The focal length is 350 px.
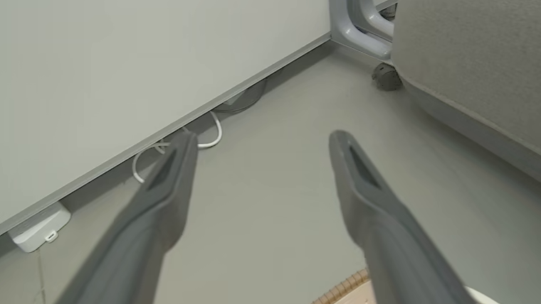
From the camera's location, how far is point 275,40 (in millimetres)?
701

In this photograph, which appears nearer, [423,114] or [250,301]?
[250,301]

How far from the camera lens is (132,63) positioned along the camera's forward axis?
0.555 m

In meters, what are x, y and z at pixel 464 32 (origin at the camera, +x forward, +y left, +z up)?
(0.433, -0.252, 0.155)

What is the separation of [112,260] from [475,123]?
55.6 cm

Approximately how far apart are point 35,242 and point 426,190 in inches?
26.87

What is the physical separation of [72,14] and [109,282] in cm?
51.3

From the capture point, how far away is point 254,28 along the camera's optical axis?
65.4cm

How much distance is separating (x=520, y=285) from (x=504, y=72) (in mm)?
280

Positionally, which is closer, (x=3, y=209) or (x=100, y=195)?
(x=3, y=209)

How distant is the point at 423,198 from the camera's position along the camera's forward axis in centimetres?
56.5

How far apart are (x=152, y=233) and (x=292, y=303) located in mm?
464

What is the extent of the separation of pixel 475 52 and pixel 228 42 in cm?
40.7

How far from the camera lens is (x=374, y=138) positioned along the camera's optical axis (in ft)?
2.174

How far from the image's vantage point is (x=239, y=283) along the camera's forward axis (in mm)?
533

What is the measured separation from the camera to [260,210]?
0.606 metres

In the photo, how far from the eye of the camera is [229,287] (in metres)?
0.531

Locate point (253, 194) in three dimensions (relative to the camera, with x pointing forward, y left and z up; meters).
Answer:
(0.628, 0.029, -0.075)

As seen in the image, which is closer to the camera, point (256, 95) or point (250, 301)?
point (250, 301)

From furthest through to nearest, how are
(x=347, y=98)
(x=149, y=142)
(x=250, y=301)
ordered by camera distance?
(x=347, y=98)
(x=149, y=142)
(x=250, y=301)

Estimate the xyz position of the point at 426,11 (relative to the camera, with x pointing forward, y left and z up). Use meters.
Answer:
(0.469, -0.221, 0.198)

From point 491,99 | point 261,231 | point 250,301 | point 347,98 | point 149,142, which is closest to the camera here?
point 491,99

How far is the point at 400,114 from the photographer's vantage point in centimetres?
68.9
